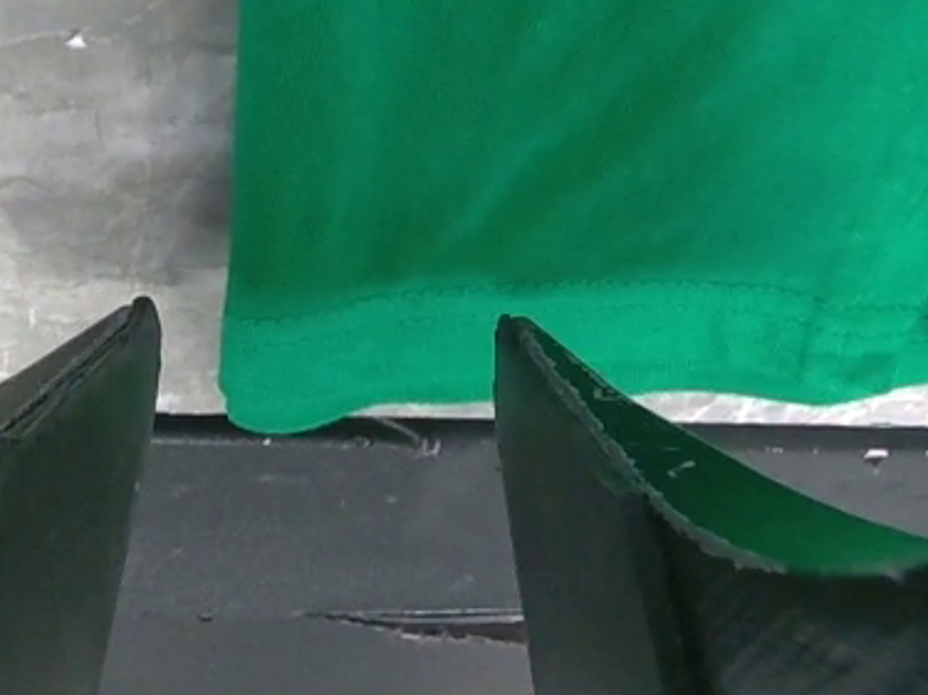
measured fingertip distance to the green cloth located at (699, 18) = 7.1 cm
